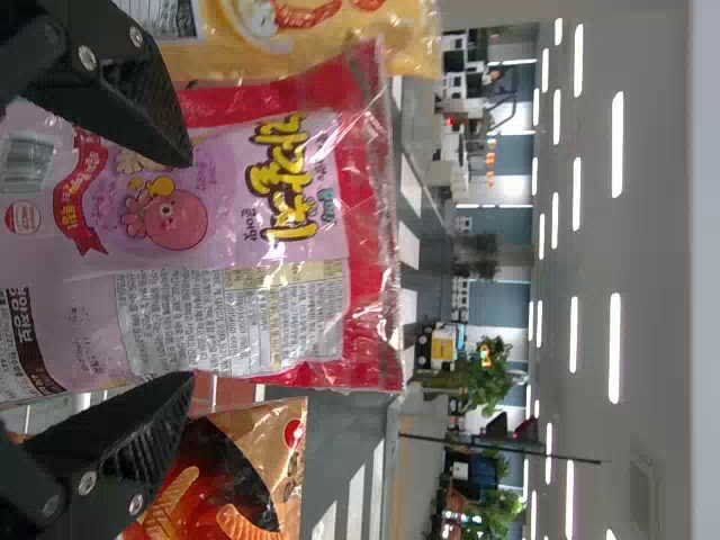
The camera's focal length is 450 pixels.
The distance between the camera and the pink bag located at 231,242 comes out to nineteen centimetres.
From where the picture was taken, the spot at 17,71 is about eight centimetres away.
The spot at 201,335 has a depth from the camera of nineteen centimetres.
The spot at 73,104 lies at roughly twelve centimetres from the camera.
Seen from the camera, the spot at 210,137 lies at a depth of twenty centimetres.
